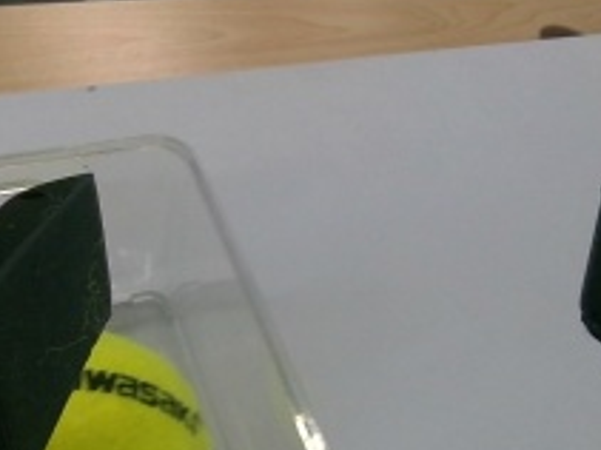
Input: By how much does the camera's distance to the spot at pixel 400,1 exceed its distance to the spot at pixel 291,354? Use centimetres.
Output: 23.0cm
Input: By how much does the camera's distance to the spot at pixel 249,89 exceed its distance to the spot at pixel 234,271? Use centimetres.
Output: 16.9cm
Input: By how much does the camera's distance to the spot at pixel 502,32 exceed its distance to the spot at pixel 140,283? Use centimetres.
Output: 22.6cm
